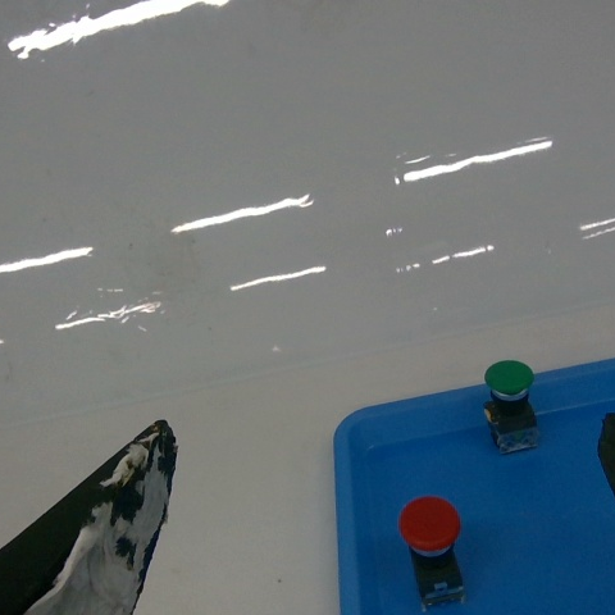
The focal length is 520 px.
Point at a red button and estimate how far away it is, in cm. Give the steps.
Position in the image: (429, 519)
Edges: (399, 524), (459, 524)
Span in pixels = 459 − 399 = 60 px
Actual span ≈ 3.7 cm
Distance = focal length × actual span ÷ span in pixels = 520 × 3.7 ÷ 60 = 32.1 cm
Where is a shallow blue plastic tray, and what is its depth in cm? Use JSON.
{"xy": [543, 545], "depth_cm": 36.4}
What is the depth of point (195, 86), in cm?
59.4
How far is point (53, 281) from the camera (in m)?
0.635
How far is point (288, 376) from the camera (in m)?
0.625
